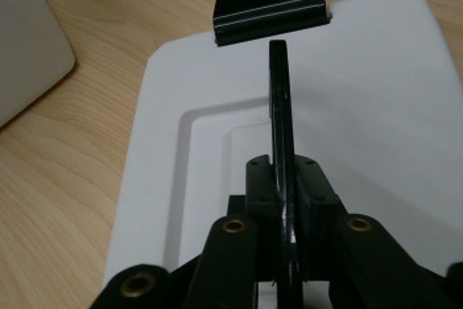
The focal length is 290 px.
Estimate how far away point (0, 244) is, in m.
0.205
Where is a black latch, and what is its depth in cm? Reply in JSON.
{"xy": [269, 20], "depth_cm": 16.5}
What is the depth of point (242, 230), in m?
0.068
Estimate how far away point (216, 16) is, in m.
0.170
